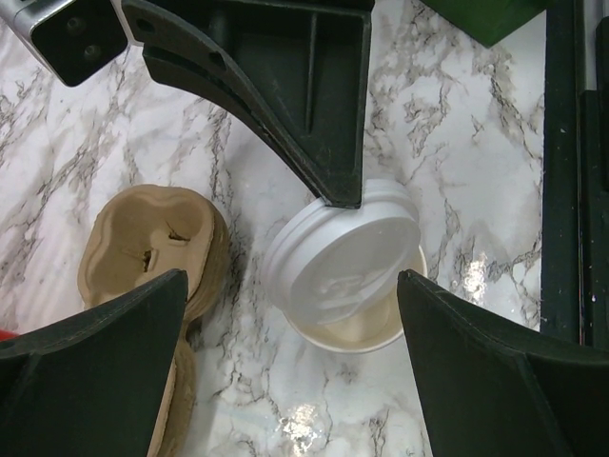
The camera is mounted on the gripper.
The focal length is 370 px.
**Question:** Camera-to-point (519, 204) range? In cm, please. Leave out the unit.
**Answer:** 32.9

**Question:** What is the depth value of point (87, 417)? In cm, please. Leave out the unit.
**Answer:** 8.3

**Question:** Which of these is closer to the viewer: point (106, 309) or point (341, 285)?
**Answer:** point (106, 309)

